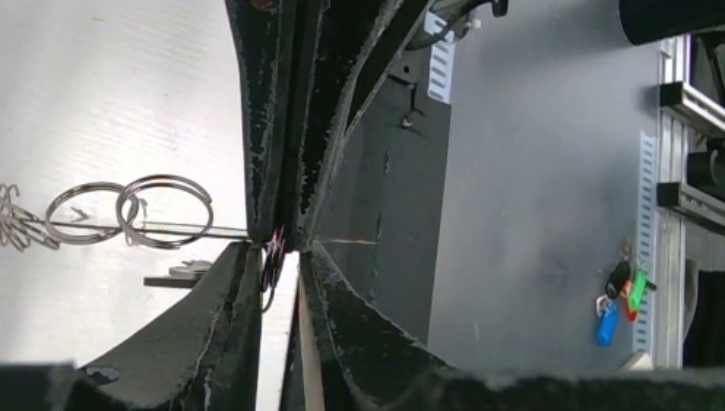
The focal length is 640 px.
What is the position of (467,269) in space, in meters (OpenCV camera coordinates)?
(0.086, 0.054, 0.552)

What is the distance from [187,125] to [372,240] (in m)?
0.168

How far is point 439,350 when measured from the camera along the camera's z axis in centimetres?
52.4

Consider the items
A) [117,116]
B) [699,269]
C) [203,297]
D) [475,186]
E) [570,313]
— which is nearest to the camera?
[203,297]

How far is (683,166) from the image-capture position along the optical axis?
2.771 ft

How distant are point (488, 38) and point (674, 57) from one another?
15.00 inches

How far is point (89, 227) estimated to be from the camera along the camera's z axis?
337mm

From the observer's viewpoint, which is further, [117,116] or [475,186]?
[475,186]

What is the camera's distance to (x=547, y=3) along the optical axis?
0.656 metres

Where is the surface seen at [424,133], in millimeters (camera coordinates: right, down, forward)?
(49, -58, 522)

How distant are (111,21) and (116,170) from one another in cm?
8.7

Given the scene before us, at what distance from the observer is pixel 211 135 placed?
391 millimetres

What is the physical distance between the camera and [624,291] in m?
0.723

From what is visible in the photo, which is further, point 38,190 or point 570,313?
point 570,313

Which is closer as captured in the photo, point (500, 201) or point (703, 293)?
point (500, 201)

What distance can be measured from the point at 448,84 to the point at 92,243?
327 mm

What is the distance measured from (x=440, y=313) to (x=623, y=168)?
337mm

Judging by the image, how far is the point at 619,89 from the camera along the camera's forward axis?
0.746m

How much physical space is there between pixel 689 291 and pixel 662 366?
5.03 inches

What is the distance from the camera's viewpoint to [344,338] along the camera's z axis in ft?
0.291

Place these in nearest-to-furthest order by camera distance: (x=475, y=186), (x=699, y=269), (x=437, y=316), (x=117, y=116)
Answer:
(x=117, y=116)
(x=437, y=316)
(x=475, y=186)
(x=699, y=269)

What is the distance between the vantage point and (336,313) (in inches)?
3.88

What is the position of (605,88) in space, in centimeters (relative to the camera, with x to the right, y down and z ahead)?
(26.4, -12.9, 72.5)
